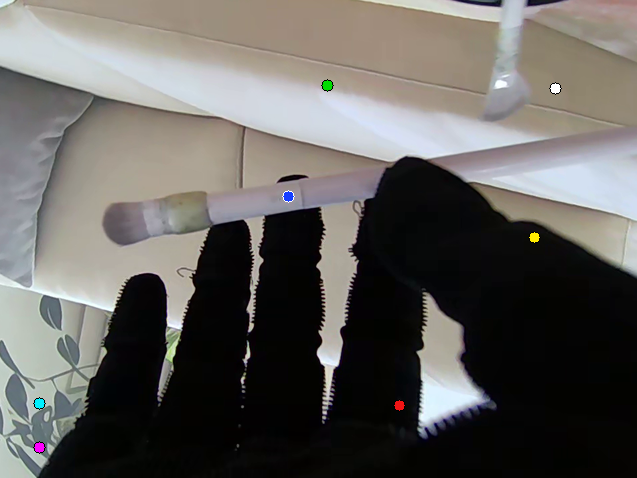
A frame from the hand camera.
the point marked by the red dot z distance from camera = 0.102 meters
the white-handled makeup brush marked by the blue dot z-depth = 0.113 meters
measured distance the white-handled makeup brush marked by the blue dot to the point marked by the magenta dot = 0.457 meters
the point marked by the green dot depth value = 0.321 meters
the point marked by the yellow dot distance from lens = 0.067 meters
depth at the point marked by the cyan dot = 0.357 meters
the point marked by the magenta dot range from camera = 0.365 meters
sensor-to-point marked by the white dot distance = 0.364 meters
